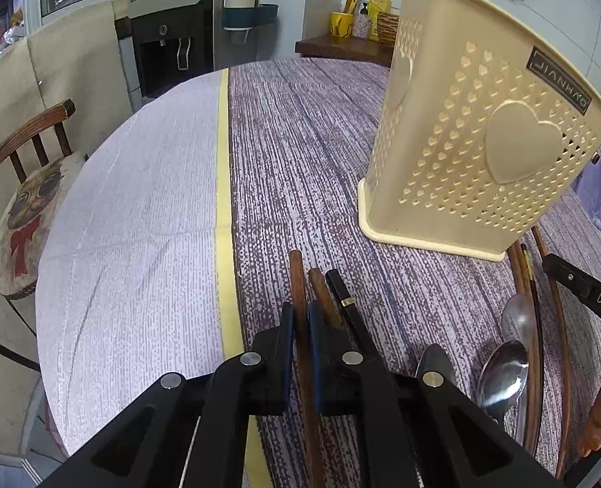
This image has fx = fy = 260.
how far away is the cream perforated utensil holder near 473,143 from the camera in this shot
9.7 centimeters
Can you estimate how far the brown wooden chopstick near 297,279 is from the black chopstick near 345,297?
2.8 centimeters
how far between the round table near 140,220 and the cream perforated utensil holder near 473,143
21.0 centimeters
